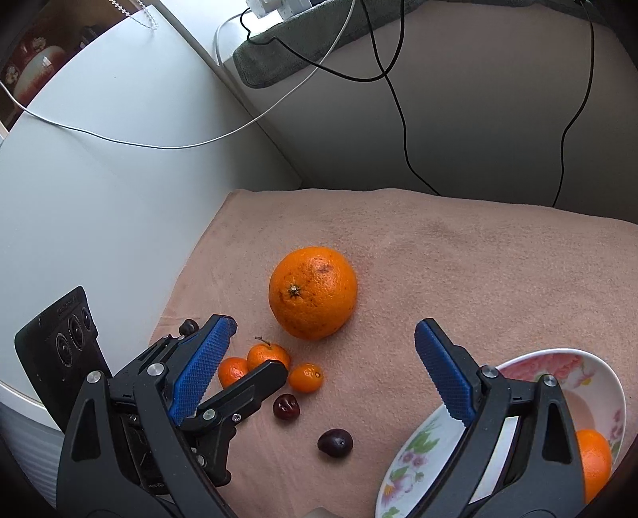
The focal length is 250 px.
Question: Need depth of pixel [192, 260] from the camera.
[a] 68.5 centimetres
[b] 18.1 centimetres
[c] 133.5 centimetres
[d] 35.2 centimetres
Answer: [d]

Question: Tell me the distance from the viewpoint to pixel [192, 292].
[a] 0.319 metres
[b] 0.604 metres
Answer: [a]

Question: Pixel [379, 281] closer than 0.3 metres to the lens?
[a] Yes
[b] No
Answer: [a]

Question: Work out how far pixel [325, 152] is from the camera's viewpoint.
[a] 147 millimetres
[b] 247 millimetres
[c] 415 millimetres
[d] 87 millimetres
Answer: [c]

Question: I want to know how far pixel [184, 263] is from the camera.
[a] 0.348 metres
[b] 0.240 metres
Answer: [a]

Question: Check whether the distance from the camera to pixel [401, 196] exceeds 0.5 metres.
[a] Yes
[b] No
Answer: [b]

